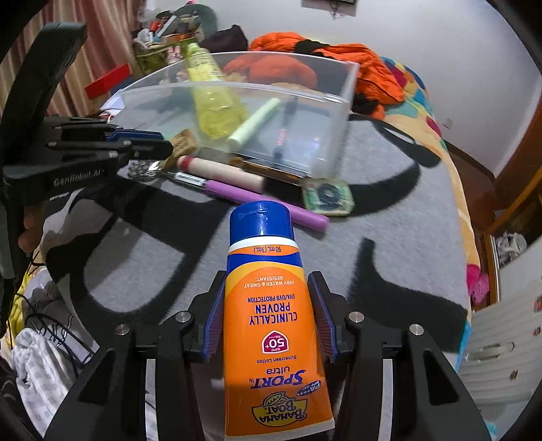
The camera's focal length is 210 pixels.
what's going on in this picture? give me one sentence a black gripper is holding up an orange tube with a blue cap in front of a table with a striped cloth, a clear bin and assorted items on it, while another black gripper reaches in from the left.
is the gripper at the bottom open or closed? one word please closed
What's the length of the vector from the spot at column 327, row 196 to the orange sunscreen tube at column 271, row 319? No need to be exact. It comes to 98 mm.
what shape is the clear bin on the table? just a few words a rectangular open-topped box
